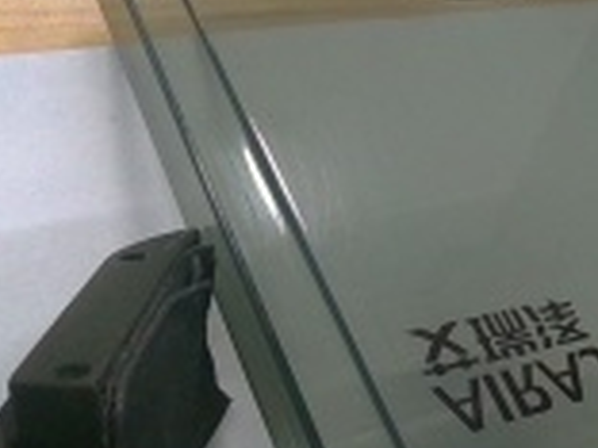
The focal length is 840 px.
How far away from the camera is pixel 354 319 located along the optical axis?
104 millimetres

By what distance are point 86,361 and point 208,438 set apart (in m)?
0.030

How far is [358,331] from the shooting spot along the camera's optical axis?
0.103 metres

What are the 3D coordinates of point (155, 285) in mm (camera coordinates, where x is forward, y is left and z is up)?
(83, 14, -6)

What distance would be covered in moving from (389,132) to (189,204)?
38 millimetres

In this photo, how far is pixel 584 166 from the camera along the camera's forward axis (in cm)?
13.9

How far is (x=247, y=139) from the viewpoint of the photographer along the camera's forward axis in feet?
0.390

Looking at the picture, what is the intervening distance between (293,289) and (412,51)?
0.056 meters

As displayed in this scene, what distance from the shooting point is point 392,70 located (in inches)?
5.37

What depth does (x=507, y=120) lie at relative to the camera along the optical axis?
0.139 meters

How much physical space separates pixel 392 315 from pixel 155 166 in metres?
0.038

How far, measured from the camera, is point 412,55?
0.140 m

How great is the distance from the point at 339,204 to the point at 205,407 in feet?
0.121

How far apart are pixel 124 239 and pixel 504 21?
0.083 m

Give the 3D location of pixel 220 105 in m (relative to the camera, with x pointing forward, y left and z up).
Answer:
(0.121, 0.011, 0.017)

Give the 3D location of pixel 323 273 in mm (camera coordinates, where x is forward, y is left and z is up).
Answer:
(108, -3, -7)

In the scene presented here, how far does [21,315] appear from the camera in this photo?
0.351 feet

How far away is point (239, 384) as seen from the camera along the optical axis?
0.098m
